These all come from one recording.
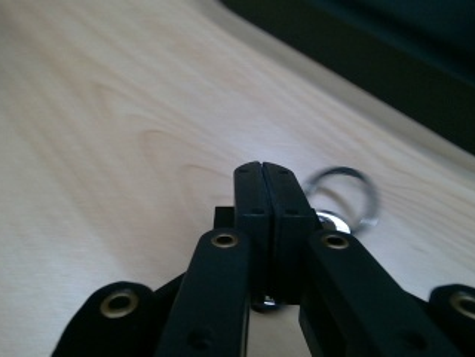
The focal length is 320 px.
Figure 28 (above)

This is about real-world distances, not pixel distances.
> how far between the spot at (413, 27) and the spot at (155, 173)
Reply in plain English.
Between the spot at (413, 27) and the spot at (155, 173), the distance is 16.2 centimeters.
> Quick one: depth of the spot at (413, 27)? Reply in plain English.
Along the camera's viewing axis, the spot at (413, 27) is 18.0 centimeters out.
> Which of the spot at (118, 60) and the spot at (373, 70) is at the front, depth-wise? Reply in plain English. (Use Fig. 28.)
Checking the spot at (118, 60) against the spot at (373, 70), the one with less depth is the spot at (373, 70).
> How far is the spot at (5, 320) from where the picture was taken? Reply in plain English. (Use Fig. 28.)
Along the camera's viewing axis, the spot at (5, 320) is 11.7 centimeters out.
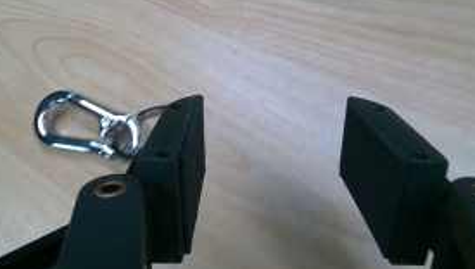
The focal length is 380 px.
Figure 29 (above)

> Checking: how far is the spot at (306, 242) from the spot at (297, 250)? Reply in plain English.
The segment joining the spot at (306, 242) and the spot at (297, 250) has a length of 0.4 centimeters.
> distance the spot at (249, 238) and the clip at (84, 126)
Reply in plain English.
The real-world distance between the spot at (249, 238) and the clip at (84, 126) is approximately 8.2 centimeters.
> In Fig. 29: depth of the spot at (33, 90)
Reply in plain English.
Seen from the camera, the spot at (33, 90) lies at a depth of 16.8 centimeters.
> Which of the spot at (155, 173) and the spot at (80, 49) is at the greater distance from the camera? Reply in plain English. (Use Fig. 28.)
Between the spot at (155, 173) and the spot at (80, 49), the one lying at greater depth is the spot at (80, 49).
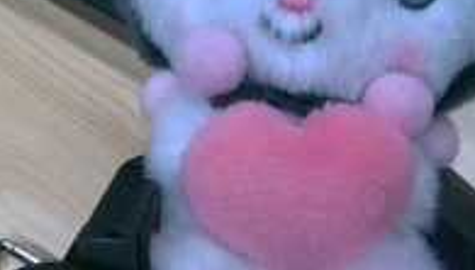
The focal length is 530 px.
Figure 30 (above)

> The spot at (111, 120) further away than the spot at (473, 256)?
yes
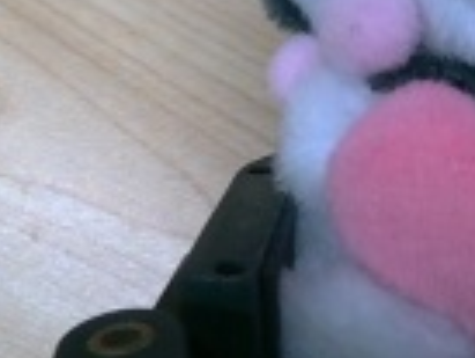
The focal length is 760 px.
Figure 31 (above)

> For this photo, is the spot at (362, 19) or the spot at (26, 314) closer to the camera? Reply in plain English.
In the comparison between the spot at (362, 19) and the spot at (26, 314), the closer to the camera is the spot at (362, 19).
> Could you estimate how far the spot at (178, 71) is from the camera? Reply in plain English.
The picture puts the spot at (178, 71) at a depth of 13.1 centimeters.
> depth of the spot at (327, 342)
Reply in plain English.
The spot at (327, 342) appears at a camera distance of 7.7 centimeters.
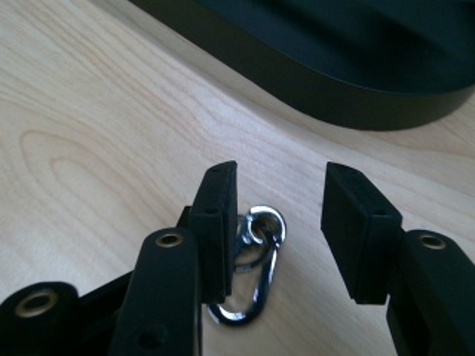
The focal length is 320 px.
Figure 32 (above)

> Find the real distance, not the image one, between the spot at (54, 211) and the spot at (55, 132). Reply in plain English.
Going straight from the spot at (54, 211) to the spot at (55, 132) covers 3.9 centimeters.
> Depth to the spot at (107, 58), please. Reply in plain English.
The z-distance from the camera to the spot at (107, 58) is 17.3 centimeters.
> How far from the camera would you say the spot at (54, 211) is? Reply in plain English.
Judging by eye, the spot at (54, 211) is 14.0 centimeters from the camera.
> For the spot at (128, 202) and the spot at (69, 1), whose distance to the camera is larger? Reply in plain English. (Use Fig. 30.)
As for the spot at (128, 202) and the spot at (69, 1), the farther away is the spot at (69, 1).
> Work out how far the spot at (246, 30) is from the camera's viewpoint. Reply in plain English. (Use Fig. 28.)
Relative to the camera, the spot at (246, 30) sits at a depth of 19.0 centimeters.
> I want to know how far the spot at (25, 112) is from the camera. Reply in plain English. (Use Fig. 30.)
The spot at (25, 112) has a depth from the camera of 26.0 centimeters.
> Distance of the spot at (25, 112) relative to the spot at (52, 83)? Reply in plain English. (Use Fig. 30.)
The real-world distance between the spot at (52, 83) and the spot at (25, 112) is approximately 1.9 centimeters.
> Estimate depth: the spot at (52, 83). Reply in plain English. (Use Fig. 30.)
The spot at (52, 83) sits 26.3 centimeters from the camera.
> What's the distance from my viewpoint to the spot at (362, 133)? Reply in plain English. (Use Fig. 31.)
Looking through the camera, the spot at (362, 133) is about 7.8 centimeters away.
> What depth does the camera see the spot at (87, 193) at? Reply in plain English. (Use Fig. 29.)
Relative to the camera, the spot at (87, 193) sits at a depth of 6.9 centimeters.
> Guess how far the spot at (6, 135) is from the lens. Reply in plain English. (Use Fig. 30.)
The spot at (6, 135) has a depth from the camera of 25.7 centimeters.
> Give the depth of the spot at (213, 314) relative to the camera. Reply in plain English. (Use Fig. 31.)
Seen from the camera, the spot at (213, 314) lies at a depth of 7.4 centimeters.
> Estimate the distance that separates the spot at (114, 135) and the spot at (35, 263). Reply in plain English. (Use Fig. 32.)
distance from the spot at (114, 135) to the spot at (35, 263) is roughly 6.3 centimeters
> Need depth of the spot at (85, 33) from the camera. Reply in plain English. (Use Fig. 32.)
The spot at (85, 33) lies at roughly 18.0 centimeters from the camera.
